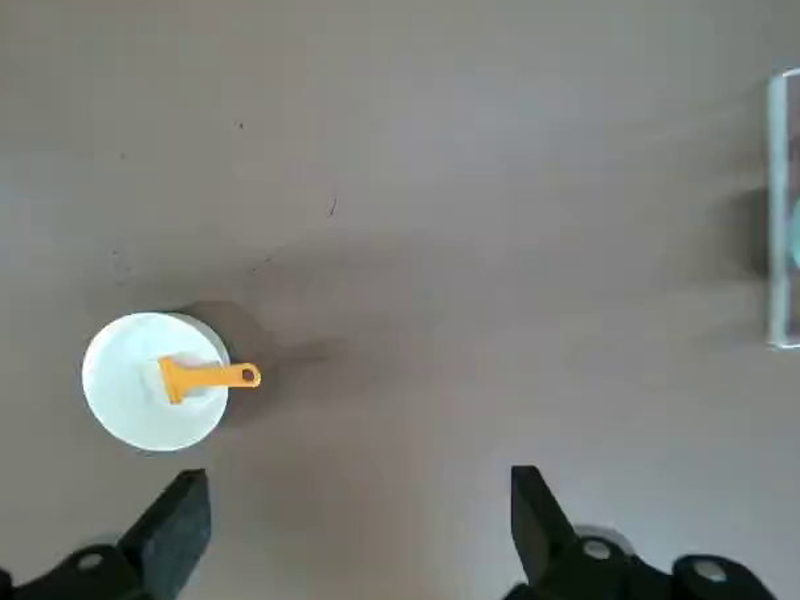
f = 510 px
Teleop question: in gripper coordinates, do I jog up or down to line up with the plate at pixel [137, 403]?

down

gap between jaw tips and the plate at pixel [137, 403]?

14.4 inches

